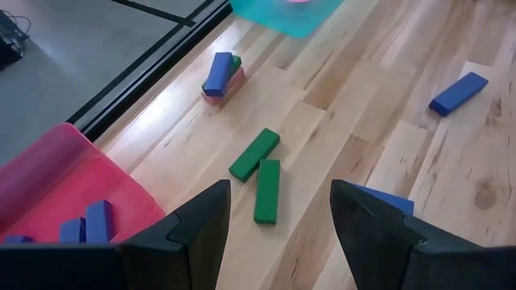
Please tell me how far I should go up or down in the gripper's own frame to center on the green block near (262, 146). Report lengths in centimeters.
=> down 5.5 centimeters
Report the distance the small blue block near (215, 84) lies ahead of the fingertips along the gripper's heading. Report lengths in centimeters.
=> 26.4 centimeters
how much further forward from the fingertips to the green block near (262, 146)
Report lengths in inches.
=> 8.3 inches
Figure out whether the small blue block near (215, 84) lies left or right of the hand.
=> left
